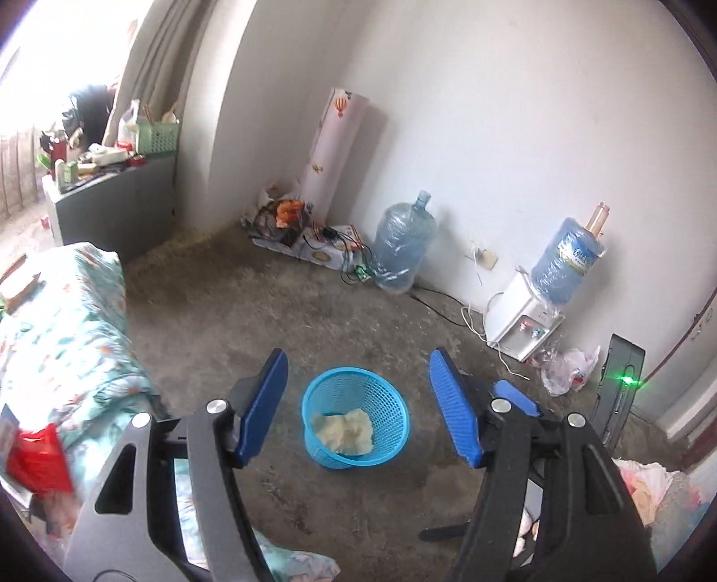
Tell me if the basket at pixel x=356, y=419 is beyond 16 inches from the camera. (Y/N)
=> Y
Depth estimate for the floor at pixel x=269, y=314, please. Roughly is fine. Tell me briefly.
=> Estimated at 39 inches.
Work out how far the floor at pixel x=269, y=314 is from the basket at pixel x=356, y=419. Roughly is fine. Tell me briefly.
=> My estimate is 20 inches.
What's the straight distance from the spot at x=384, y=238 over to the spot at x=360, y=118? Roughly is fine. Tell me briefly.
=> I get 23 inches.
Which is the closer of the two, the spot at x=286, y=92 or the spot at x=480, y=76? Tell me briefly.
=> That's the spot at x=480, y=76.
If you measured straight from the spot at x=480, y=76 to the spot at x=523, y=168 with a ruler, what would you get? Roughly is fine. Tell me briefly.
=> Around 19 inches.
